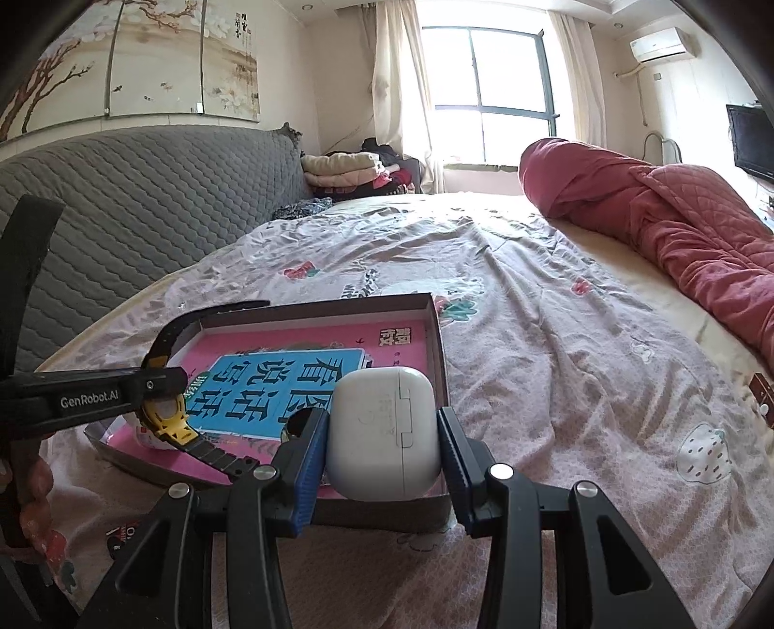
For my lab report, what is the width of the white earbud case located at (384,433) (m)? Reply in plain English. Looks like 0.040 m.
